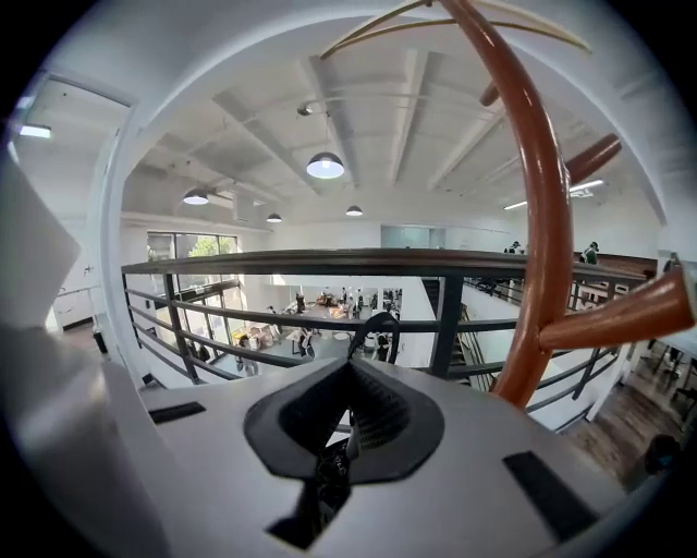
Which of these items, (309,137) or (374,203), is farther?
(374,203)

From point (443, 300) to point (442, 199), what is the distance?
6.982 metres

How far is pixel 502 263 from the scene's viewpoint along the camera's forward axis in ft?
1.292

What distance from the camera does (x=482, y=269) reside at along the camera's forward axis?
0.404m

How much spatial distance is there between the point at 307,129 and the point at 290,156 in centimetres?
121.2

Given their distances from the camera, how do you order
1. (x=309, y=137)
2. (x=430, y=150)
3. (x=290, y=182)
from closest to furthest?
(x=309, y=137) < (x=430, y=150) < (x=290, y=182)

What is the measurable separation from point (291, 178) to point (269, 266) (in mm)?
5918

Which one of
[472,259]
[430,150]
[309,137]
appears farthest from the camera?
[430,150]

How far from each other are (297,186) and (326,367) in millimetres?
6894

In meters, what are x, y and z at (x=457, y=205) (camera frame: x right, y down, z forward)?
(4.208, -2.994, 5.640)

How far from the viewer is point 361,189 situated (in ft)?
19.912

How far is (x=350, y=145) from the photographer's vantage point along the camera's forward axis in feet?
12.225

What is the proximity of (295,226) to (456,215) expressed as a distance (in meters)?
6.688

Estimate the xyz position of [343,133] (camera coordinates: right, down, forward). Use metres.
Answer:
(-0.216, -3.532, 3.212)

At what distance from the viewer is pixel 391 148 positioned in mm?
3913

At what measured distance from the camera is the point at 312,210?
6476mm

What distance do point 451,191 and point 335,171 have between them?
5.714 m

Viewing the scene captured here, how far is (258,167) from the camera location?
3.921m

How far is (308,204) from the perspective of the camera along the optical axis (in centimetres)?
640.2

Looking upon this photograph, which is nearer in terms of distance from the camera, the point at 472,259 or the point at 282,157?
the point at 472,259

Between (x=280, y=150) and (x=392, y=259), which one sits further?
(x=280, y=150)

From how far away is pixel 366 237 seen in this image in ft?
21.582

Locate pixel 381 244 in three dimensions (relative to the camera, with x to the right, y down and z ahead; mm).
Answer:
(1196, -1462, 6646)
